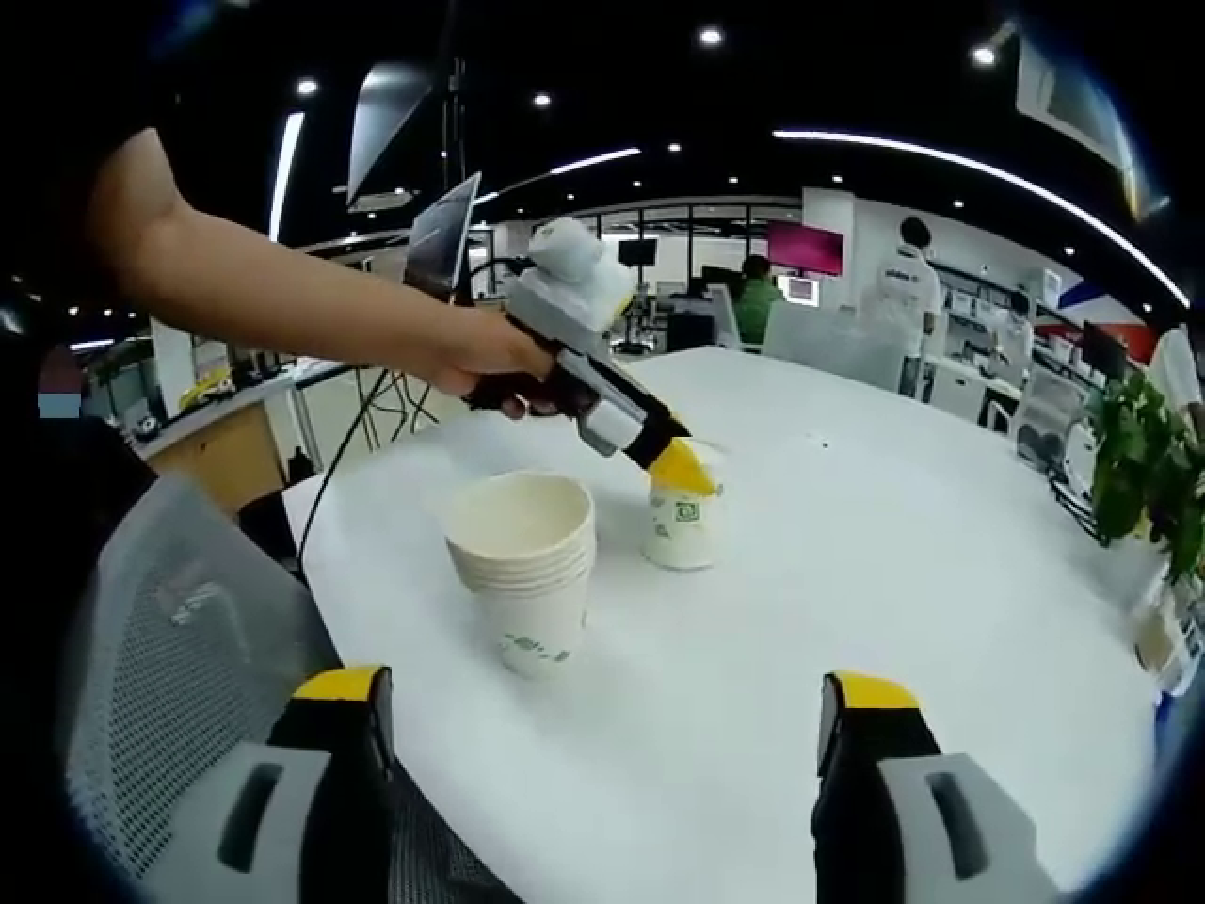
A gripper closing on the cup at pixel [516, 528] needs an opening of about 60 mm.
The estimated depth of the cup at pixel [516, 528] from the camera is 211 mm.
